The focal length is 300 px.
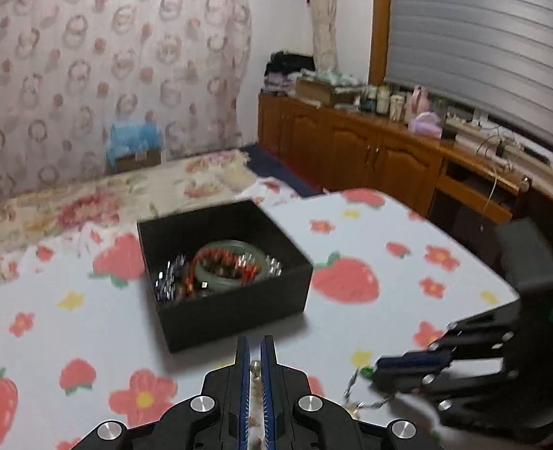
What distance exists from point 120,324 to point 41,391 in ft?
0.326

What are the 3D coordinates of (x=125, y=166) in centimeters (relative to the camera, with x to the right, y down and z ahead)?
(-92.1, -39.2, 166.6)

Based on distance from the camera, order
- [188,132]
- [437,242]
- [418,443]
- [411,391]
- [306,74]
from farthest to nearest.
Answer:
[188,132] → [306,74] → [437,242] → [411,391] → [418,443]

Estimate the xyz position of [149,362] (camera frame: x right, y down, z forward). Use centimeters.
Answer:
(-10.2, 10.8, 20.5)

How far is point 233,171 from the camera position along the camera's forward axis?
1309 mm

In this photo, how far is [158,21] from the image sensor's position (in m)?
1.530

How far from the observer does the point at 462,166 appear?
117.7 centimetres

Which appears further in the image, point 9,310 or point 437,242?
point 437,242

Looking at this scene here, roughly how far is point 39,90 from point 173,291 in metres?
1.943

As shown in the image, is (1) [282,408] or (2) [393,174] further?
(2) [393,174]

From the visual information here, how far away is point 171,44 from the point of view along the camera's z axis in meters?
1.665

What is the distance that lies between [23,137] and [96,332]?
193.2 cm

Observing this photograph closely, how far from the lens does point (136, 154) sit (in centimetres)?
170.7

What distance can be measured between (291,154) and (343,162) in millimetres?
504

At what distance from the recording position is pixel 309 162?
6.405 feet

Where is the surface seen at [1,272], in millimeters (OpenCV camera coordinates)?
(-794, 100, 587)

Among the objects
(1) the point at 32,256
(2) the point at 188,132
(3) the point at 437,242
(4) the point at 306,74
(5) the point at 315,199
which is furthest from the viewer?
(2) the point at 188,132

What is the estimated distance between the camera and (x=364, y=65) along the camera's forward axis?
181.4 centimetres

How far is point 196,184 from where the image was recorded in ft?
3.891

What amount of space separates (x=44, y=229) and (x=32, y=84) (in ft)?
3.880

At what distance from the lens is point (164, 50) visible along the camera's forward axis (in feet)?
5.438

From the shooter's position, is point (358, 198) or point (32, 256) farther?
point (32, 256)

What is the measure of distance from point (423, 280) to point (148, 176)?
1.199m
